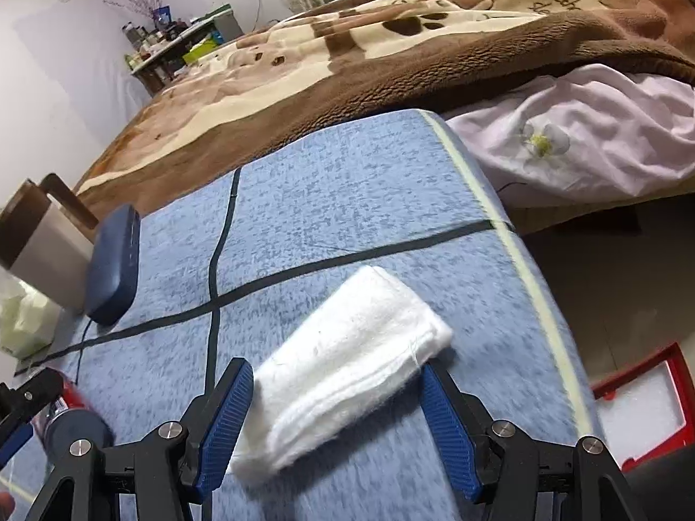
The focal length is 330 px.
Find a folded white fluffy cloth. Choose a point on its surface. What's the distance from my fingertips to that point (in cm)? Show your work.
Where the fingertips would meet: pixel (334, 373), depth ≈ 12.9 cm
Folded white fluffy cloth: pixel (348, 364), depth ≈ 11.8 cm
Forward = object depth - fingertip depth = 11.8 - 12.9 = -1.1 cm
Right of the fingertips ≈ 0.5 cm
Down from the fingertips ≈ -0.6 cm
Distance = √(forward² + right² + down²) = √((-1.1)² + 0.5² + (-0.6)²) = 1.3 cm
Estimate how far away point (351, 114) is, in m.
0.299
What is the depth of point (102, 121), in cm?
137.6
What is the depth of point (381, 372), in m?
0.114
